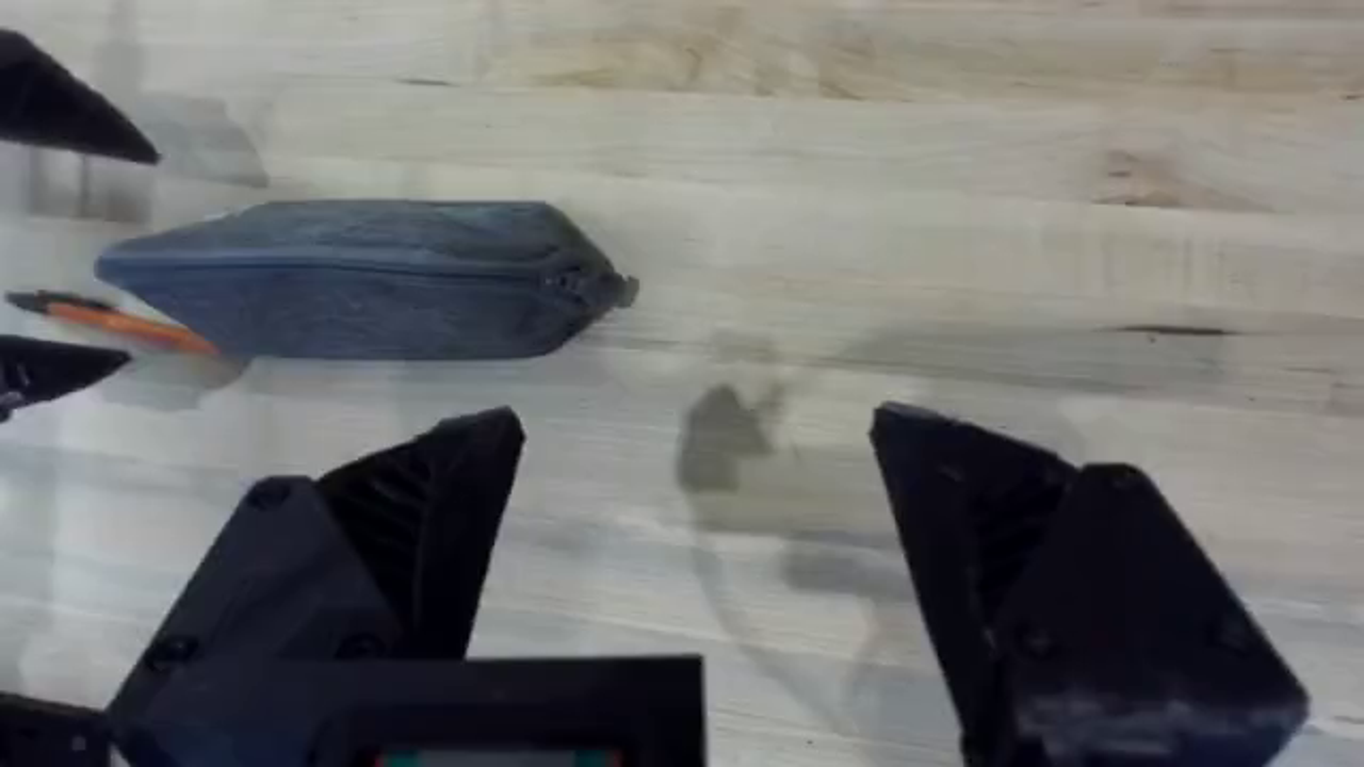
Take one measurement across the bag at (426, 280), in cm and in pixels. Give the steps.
Actual size: about 24.6 cm
Opposite edges: (105, 280), (629, 280)
Apparent size = 629 - 105 = 524 px
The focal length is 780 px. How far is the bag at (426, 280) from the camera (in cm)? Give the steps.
Depth = focal length * actual size / apparent size = 780 * 24.6 / 524 = 36.6 cm
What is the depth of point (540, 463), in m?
0.418
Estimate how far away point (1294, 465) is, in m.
0.360
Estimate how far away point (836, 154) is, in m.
0.395
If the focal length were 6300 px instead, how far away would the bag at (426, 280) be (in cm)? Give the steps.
Depth = focal length * actual size / apparent size = 6300 * 24.6 / 524 = 295.8 cm
